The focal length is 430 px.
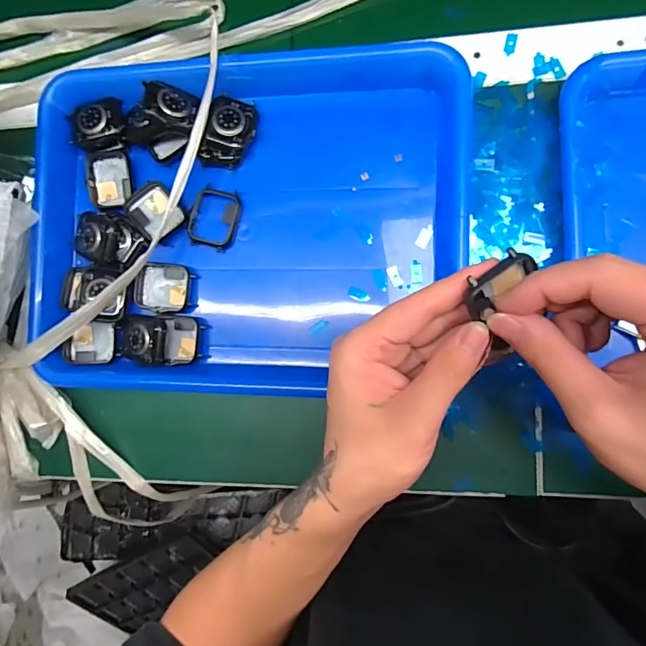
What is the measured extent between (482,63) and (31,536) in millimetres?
1408

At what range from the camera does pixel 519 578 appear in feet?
1.037

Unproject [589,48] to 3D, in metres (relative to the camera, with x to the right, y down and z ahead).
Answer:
(0.193, -0.199, 0.314)

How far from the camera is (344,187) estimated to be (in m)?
0.330

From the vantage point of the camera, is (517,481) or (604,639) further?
(517,481)

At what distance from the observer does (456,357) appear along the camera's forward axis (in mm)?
210

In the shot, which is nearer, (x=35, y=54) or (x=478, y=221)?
(x=478, y=221)

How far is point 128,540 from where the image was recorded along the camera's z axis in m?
0.804

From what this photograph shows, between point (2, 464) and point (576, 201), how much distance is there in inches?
19.03

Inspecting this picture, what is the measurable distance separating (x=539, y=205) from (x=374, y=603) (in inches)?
12.03

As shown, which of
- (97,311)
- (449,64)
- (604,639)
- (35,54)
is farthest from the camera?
(35,54)

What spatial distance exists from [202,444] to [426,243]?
0.260m

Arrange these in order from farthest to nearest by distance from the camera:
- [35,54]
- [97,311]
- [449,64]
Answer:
[35,54] → [97,311] → [449,64]

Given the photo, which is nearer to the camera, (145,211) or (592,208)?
(592,208)

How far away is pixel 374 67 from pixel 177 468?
35.8 centimetres

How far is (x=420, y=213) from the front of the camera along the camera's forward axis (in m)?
0.323

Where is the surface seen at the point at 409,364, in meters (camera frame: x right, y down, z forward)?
(0.048, 0.023, 0.240)

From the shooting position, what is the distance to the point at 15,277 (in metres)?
0.343

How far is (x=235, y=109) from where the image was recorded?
1.084 ft

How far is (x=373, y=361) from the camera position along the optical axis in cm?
21.1

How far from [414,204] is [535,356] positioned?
0.553 feet

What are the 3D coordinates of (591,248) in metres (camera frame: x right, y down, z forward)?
(0.189, -0.053, 0.305)

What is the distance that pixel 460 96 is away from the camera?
0.298 metres
